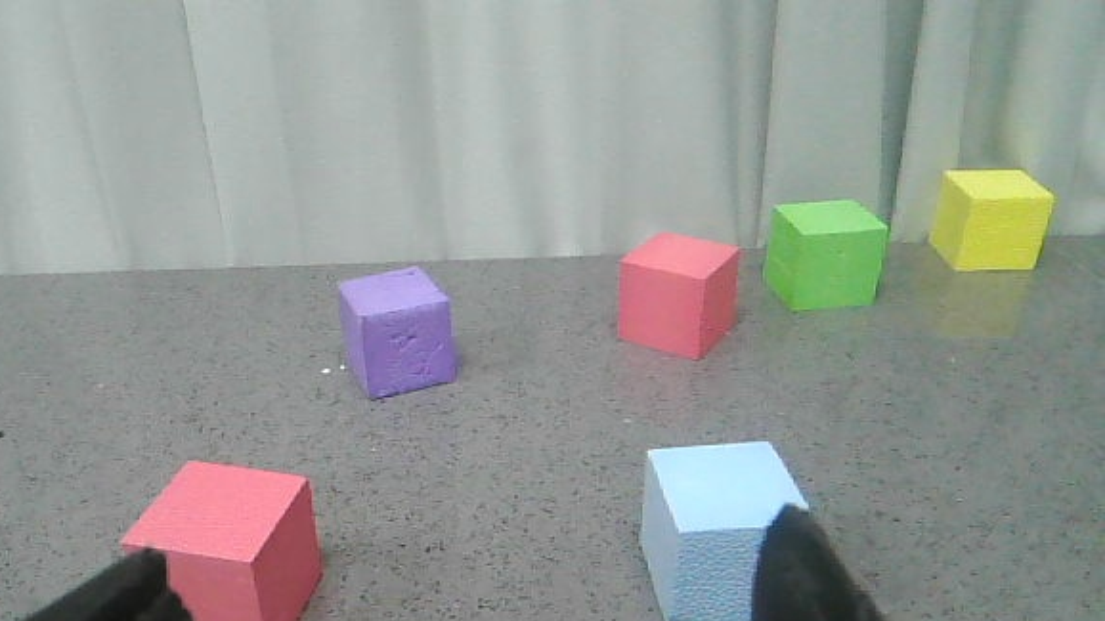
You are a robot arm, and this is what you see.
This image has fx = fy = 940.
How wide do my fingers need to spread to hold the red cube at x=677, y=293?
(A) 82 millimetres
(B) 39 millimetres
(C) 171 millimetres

A

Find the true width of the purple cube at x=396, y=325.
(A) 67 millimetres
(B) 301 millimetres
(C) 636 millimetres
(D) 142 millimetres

A

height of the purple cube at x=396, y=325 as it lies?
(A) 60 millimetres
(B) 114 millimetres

A

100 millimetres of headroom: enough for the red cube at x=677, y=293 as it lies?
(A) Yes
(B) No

A

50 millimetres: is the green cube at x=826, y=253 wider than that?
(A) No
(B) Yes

B

